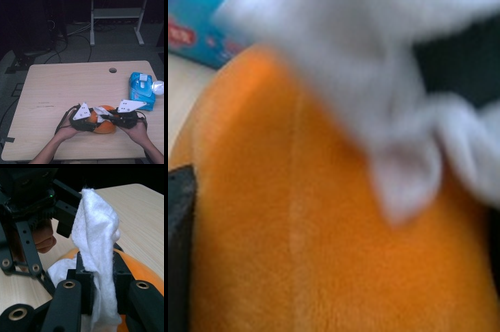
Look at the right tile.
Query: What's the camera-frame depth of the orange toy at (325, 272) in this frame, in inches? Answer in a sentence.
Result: The z-distance from the camera to the orange toy at (325, 272) is 3 in.
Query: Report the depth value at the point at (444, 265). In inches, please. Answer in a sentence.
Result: The estimated depth of the point at (444, 265) from the camera is 3 in.
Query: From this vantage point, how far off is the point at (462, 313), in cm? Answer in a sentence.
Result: The point at (462, 313) lies at roughly 8 cm from the camera.
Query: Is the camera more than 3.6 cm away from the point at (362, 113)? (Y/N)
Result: Y.
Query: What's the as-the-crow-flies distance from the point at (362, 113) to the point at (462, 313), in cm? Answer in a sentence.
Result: Between the point at (362, 113) and the point at (462, 313), the distance is 4 cm.
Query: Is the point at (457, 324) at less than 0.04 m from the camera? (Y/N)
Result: N.
